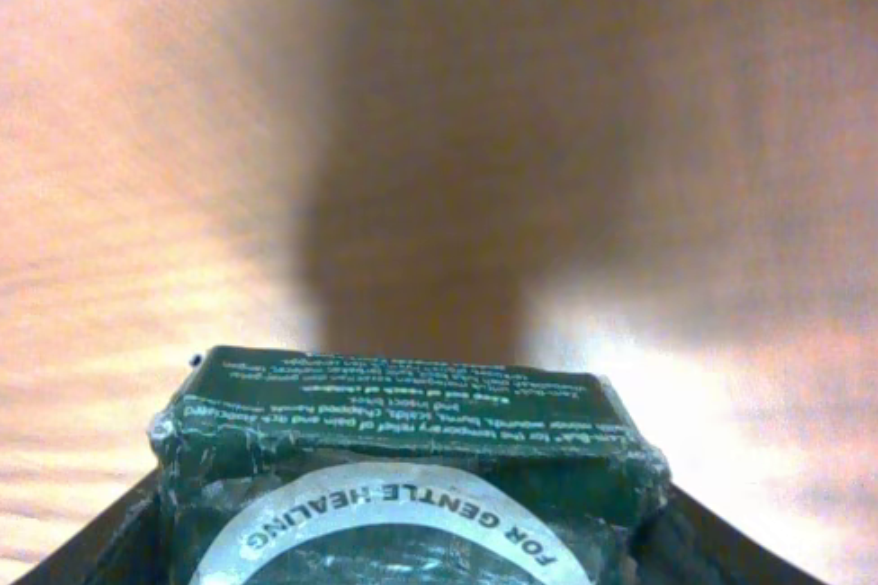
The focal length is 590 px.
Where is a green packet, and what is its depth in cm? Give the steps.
Pixel: (394, 488)
Edges: (162, 482), (668, 482)
Span in the image = 668 - 162 = 506 px
Actual span ~ 6.4 cm
Depth = focal length * actual span / span in the image = 590 * 6.4 / 506 = 7.5 cm
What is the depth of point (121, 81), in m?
0.135
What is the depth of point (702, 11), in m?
0.111
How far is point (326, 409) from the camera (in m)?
0.073
